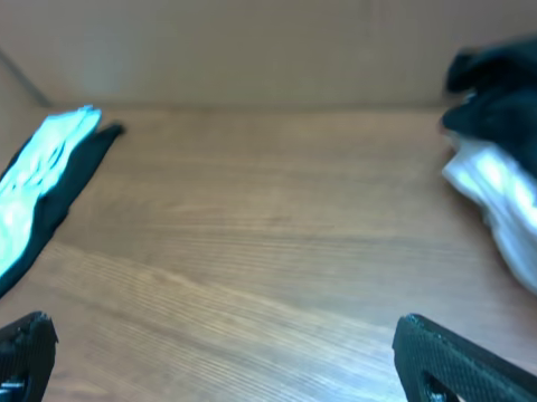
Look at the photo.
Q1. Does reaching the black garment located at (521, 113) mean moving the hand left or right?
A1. right

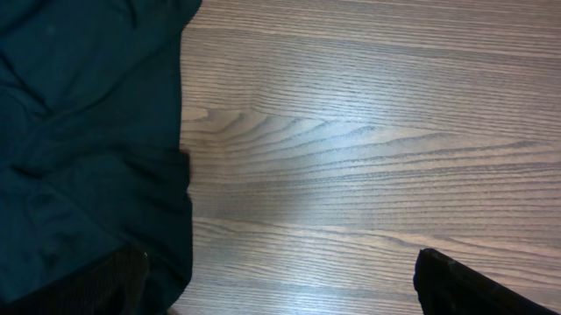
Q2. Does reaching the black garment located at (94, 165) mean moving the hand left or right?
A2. left

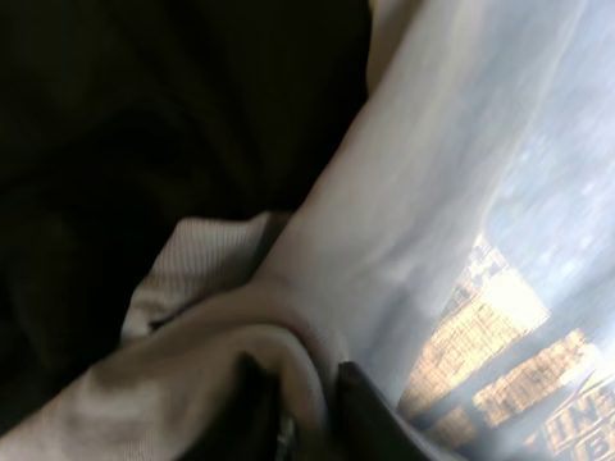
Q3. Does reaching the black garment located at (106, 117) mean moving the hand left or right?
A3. left

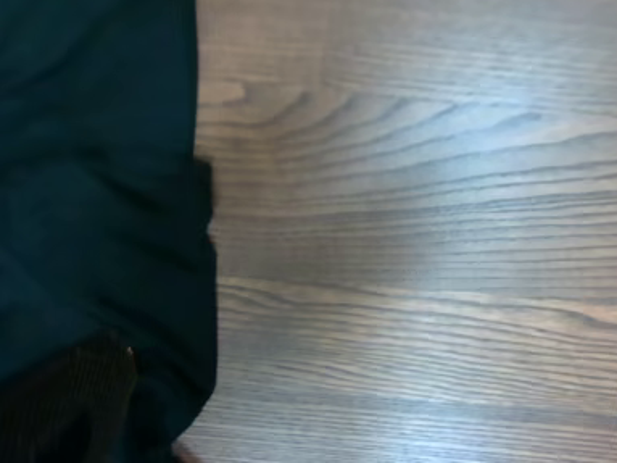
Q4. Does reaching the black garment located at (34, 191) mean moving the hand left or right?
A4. left

